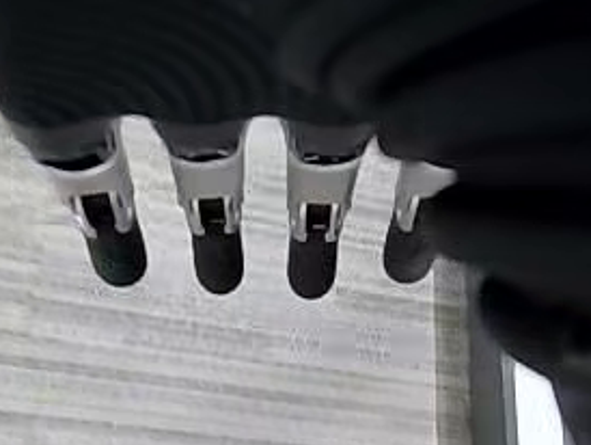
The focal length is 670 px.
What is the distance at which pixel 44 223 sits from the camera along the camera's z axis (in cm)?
66.9

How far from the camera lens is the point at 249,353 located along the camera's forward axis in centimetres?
67.0

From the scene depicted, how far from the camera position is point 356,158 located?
4.97 inches

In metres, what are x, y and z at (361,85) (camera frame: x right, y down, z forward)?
(0.006, -0.013, 0.069)

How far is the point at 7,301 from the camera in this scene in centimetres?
62.6

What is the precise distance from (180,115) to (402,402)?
25.54 inches

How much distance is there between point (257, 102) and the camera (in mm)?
89

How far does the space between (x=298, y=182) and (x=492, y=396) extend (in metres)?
0.519

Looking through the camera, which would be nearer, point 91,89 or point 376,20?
point 376,20

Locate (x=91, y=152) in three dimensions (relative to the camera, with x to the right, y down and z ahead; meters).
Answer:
(-0.036, -0.011, 0.123)

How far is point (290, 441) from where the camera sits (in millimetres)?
641

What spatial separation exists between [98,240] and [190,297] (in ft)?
1.683

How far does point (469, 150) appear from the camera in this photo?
0.209 ft

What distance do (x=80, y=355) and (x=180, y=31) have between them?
0.597 m

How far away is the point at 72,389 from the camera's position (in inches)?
23.80

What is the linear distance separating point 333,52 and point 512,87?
0.018 m

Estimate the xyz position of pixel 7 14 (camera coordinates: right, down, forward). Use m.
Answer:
(-0.029, -0.020, 0.075)

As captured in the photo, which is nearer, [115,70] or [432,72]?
[432,72]

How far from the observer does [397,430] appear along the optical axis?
2.230 ft

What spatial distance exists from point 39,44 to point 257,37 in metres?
0.025
